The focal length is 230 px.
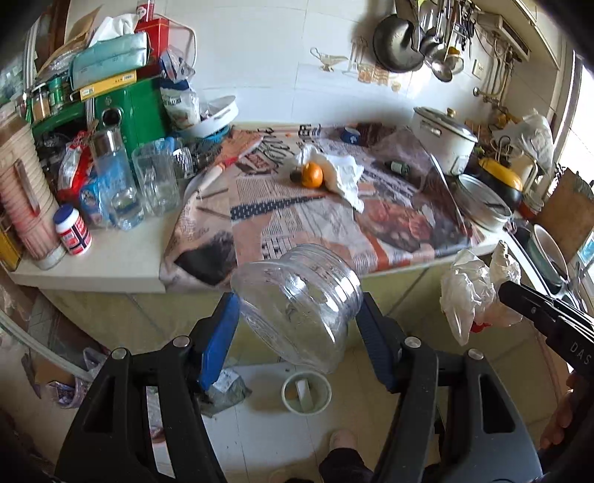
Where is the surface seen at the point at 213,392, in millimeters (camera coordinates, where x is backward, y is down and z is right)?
(-703, 595, -326)

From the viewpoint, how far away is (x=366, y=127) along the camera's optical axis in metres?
0.749

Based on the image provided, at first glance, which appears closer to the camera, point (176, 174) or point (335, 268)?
point (335, 268)

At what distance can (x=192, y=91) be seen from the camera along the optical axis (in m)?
0.414

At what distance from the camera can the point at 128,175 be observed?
313mm

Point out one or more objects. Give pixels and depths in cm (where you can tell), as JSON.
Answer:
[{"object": "clear plastic jar", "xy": [297, 304]}, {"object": "crumpled tissue", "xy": [345, 178], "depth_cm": 48.3}, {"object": "newspaper-covered tabletop", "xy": [390, 237], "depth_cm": 41.5}]

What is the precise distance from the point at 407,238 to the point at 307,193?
0.751 ft

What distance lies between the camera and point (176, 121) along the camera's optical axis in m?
0.472

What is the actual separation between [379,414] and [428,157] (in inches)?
40.79

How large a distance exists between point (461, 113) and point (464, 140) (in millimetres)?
447

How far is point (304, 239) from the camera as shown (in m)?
0.384

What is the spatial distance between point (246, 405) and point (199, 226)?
79.0 centimetres

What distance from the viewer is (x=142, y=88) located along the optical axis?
33.1cm

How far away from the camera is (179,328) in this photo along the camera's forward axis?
0.461m

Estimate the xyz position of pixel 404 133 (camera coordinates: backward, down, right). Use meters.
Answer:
(-0.636, -0.348, 0.353)

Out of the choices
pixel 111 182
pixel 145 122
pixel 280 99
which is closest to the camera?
pixel 111 182

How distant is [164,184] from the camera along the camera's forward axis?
365 mm

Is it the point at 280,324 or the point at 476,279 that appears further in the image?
the point at 476,279
